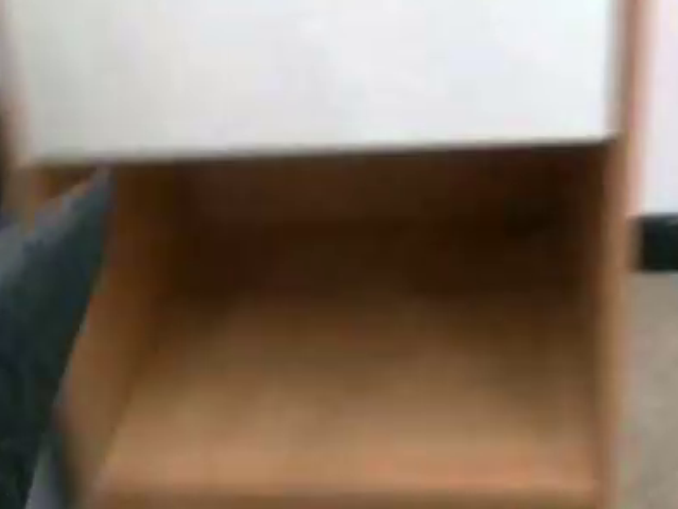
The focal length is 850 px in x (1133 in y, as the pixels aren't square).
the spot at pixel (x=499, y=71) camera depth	46.8 cm
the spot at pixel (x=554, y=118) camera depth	47.6 cm
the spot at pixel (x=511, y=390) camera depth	67.3 cm
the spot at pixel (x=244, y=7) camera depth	46.8 cm
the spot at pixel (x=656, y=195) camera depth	85.6 cm
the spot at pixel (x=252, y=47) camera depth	47.8 cm
